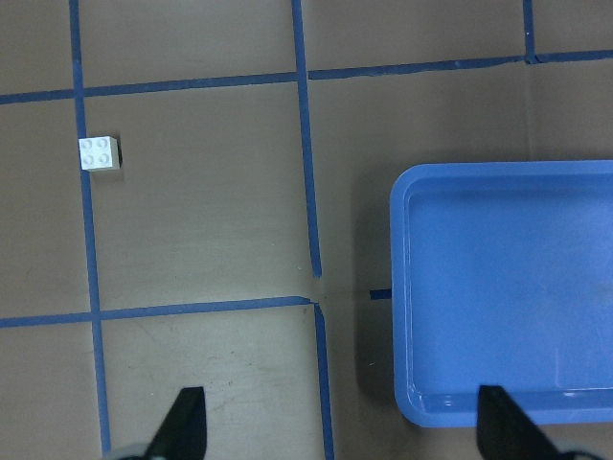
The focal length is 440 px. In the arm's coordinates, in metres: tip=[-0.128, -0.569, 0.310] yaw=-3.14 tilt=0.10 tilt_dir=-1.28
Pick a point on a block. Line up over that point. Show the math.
Block: pixel (99, 150)
Where the gripper would land: (329, 281)
Error right in the picture ≈ -0.241 m
Error up in the picture ≈ 0.139 m
Picture right, in the arm's axes = (cos(yaw), sin(yaw)) = (cos(-3.14), sin(-3.14)) = (-1.000, -0.002)
Picture up, in the arm's axes = (-sin(yaw), cos(yaw)) = (0.002, -1.000)
Move = error right × picture right + error up × picture up = -0.241 × (-1.000, -0.002) + 0.139 × (0.002, -1.000) = (0.241, -0.139) m
Goal = tip + move = (-0.128, -0.569) + (0.241, -0.139) = (0.113, -0.708) m
Distance to move = √(0.241² + (-0.139)²) = 0.278 m
Lined up before moving (within 0.02 m)? 0.278 ≥ 0.02, so no
